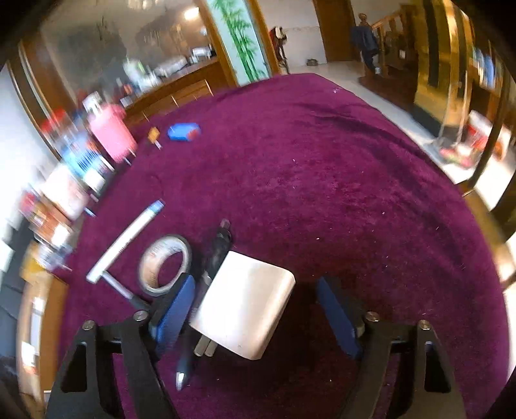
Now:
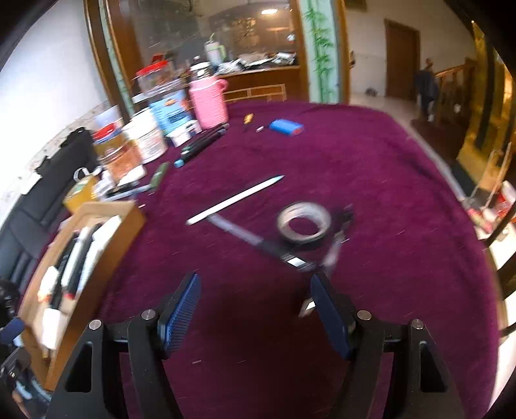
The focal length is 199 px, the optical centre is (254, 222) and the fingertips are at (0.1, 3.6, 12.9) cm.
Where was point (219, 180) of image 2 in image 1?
[113, 223]
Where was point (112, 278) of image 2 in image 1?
[56, 348]
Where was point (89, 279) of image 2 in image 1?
[40, 351]
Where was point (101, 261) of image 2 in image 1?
[43, 334]
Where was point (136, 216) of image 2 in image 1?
[57, 285]
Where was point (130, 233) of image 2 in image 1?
[57, 302]
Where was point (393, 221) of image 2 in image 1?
[300, 225]
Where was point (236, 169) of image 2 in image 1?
[129, 203]
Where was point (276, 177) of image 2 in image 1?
[156, 203]
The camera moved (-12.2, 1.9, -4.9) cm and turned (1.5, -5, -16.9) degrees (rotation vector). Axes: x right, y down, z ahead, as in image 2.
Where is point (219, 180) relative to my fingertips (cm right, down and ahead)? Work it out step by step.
In image 1: (113, 223)
Lens distortion: too large to triangulate
Depth ≈ 30.8 cm
Right of the camera ≈ -5.7 cm
Down from the camera ≈ -6.7 cm
Offset = (right, down, depth) − fingertips = (-5.7, -6.7, 30.8) − (0.1, 3.6, 12.9) = (-5.8, -10.3, 17.9) cm
Is that point where the fingertips would close? no
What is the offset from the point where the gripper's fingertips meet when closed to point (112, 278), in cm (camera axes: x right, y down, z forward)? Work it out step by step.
In image 1: (56, 348)
Lens distortion: too large to triangulate
Depth ≈ 19.9 cm
Right of the camera ≈ -18.4 cm
Down from the camera ≈ 7.3 cm
Offset = (right, down, depth) − fingertips = (-18.4, 7.3, 19.9) − (0.1, 3.6, 12.9) = (-18.5, 3.7, 7.0) cm
Is that point where the fingertips would close? no
